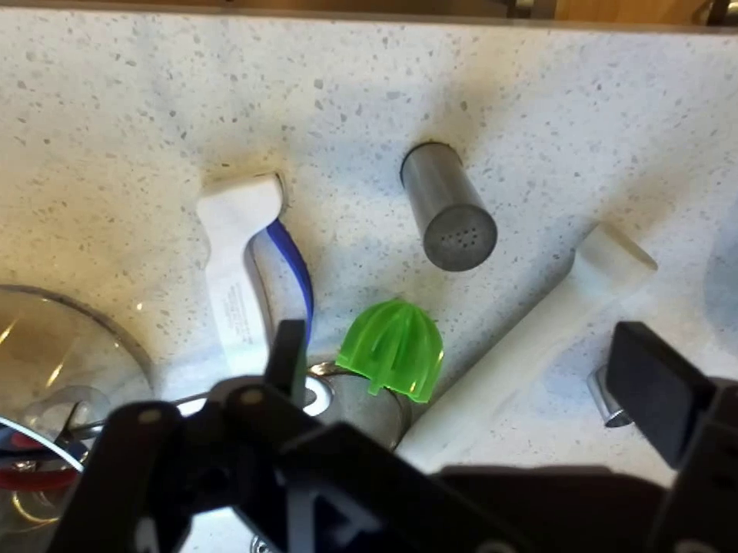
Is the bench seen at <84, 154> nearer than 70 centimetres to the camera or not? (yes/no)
yes
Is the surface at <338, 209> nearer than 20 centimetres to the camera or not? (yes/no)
no
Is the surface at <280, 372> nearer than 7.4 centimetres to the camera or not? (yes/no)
no
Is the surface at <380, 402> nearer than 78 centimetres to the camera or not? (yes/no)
yes
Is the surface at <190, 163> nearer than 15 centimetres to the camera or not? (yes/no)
no
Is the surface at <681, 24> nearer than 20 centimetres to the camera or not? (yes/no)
no
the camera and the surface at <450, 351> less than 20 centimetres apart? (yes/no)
no
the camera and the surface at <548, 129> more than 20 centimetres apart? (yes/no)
yes
